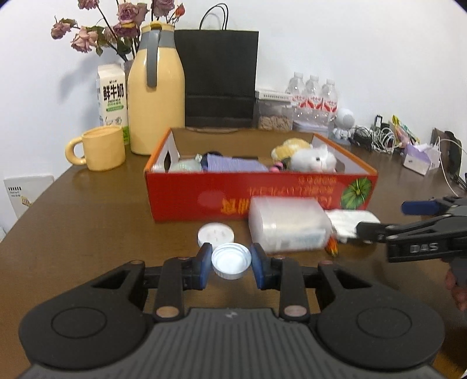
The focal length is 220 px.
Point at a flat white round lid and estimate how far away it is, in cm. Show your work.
Pixel: (215, 234)
Edge pixels: (197, 236), (234, 236)
Size in the image = 234 - 197 = 37 px
Actual size ≈ 4.0 cm
Distance = focal length · actual size / size in the image = 220 · 4.0 / 37 = 23.8 cm
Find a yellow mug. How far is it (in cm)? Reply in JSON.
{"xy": [101, 149], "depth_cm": 37.3}
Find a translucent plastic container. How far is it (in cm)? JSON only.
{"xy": [289, 224], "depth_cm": 21.8}
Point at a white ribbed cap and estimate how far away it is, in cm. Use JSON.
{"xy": [231, 262], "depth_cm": 13.4}
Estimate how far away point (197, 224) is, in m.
0.27
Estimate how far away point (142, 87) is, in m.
0.39
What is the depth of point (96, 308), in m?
0.05
